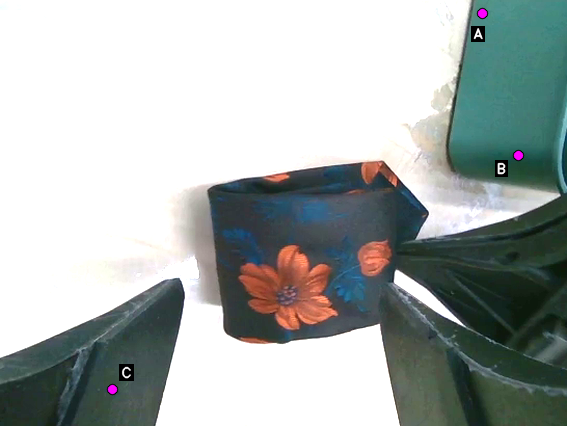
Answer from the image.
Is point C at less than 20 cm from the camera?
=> yes
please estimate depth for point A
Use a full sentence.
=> Point A is at a depth of 24.4 cm.
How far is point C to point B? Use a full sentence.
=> The real-world distance between point C and point B is approximately 22.0 cm.
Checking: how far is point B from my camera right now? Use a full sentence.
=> As far as I can tell, point B is 21.5 cm from the camera.
